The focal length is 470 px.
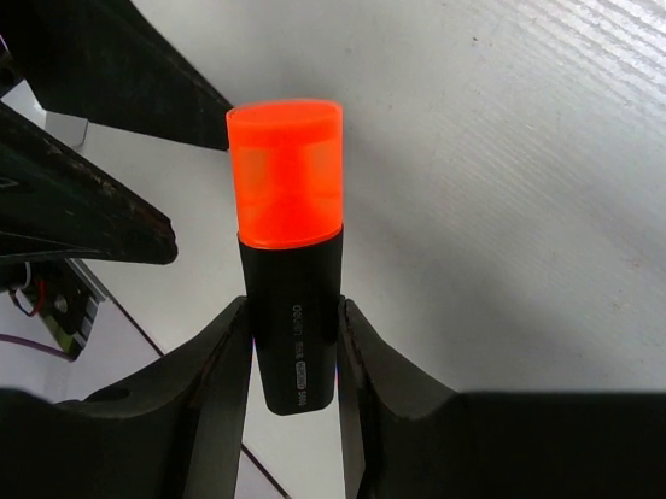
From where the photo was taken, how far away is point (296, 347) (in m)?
0.138

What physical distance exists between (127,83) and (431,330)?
0.206 meters

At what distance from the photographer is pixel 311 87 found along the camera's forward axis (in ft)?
0.935

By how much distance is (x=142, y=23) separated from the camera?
0.423ft

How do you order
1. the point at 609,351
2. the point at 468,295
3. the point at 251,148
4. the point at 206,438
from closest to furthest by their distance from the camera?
the point at 206,438 < the point at 251,148 < the point at 609,351 < the point at 468,295

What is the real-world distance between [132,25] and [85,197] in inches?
2.13

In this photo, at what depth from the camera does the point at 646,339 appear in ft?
0.725

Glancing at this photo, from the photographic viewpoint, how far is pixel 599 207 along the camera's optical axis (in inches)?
8.66

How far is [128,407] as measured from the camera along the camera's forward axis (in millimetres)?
63

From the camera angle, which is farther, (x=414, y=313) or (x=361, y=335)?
(x=414, y=313)

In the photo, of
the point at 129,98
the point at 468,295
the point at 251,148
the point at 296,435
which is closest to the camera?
the point at 251,148

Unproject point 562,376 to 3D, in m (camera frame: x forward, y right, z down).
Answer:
(0.244, 0.118, 0.065)

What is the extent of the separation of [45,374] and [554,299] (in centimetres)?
58.2

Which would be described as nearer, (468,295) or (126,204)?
(126,204)

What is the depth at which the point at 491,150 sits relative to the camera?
239mm

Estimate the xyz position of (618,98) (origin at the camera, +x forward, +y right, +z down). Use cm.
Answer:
(20.7, 12.3, -6.5)

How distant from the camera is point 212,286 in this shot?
36.9cm

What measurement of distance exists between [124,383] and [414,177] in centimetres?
21.0

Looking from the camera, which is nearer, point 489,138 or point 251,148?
point 251,148

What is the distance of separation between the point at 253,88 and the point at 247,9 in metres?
0.048

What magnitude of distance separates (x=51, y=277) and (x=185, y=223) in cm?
22.2

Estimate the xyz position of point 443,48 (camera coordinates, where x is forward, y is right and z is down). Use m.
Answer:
(0.241, 0.056, -0.101)

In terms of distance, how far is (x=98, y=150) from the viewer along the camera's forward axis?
1.347 feet
